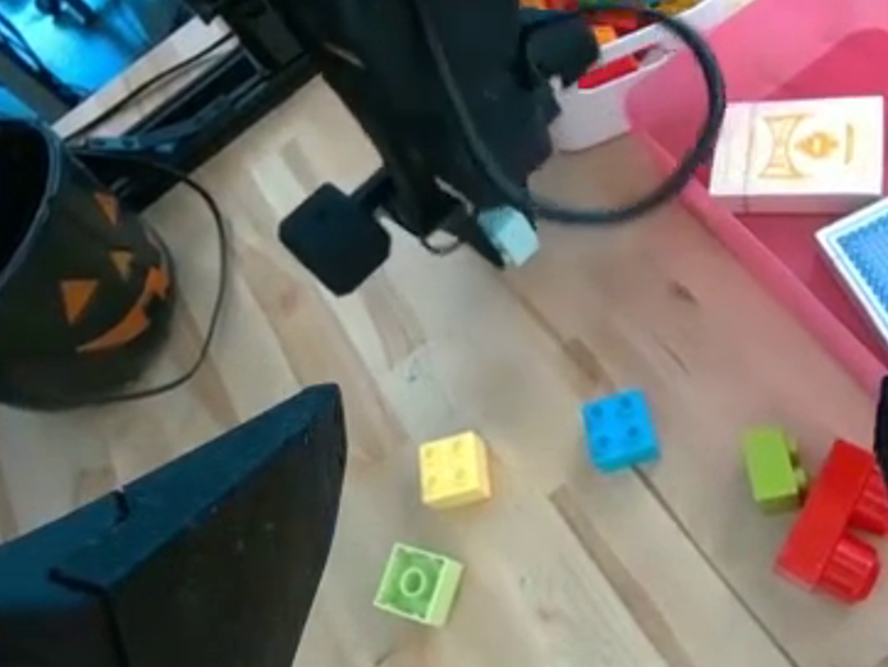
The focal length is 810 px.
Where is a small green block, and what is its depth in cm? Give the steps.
Location: (419, 587)
Edges: (385, 574), (453, 597)
Span in the image = sqrt((453 - 385)**2 + (597 - 574)**2) = 72 px
Physical span ~ 3.6 cm
Depth = focal length * physical span / span in the image = 810 * 3.6 / 72 = 40.5 cm
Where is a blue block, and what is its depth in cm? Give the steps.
Location: (621, 434)
Edges: (607, 396), (629, 466)
Span in the image = sqrt((629 - 607)**2 + (466 - 396)**2) = 73 px
Physical span ~ 3.7 cm
Depth = focal length * physical span / span in the image = 810 * 3.7 / 73 = 41.1 cm
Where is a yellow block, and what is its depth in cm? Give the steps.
Location: (456, 481)
Edges: (421, 477), (488, 463)
Span in the image = sqrt((488 - 421)**2 + (477 - 463)**2) = 68 px
Physical span ~ 3.7 cm
Depth = focal length * physical span / span in the image = 810 * 3.7 / 68 = 44.1 cm
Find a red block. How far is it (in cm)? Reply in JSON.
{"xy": [830, 562], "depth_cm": 33.7}
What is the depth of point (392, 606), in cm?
39.7
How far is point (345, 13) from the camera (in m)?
0.271
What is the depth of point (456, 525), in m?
0.430
